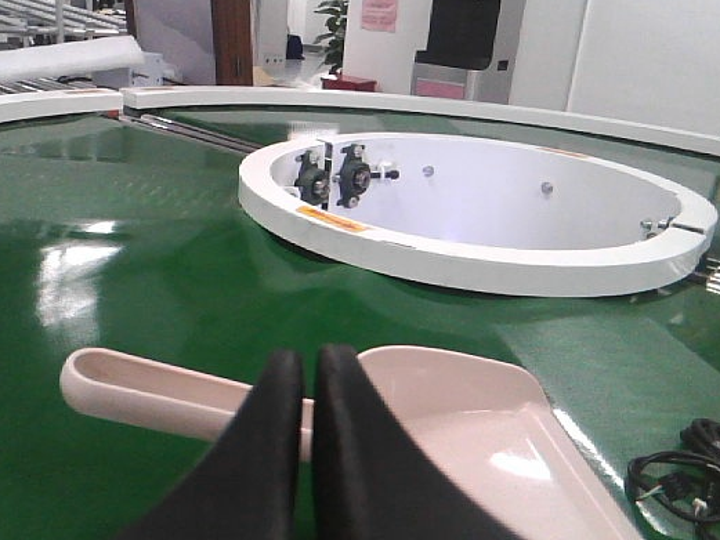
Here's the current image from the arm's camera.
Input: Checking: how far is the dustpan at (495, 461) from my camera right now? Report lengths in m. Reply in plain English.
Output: The z-distance from the camera to the dustpan at (495, 461) is 0.408 m.
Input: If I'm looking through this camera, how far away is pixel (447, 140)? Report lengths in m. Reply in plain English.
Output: The camera is separated from pixel (447, 140) by 1.170 m.
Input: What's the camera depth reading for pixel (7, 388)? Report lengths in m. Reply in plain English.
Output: Pixel (7, 388) lies at roughly 0.425 m from the camera.
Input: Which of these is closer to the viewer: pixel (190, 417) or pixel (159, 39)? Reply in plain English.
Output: Between pixel (190, 417) and pixel (159, 39), the one that comes first in depth is pixel (190, 417).
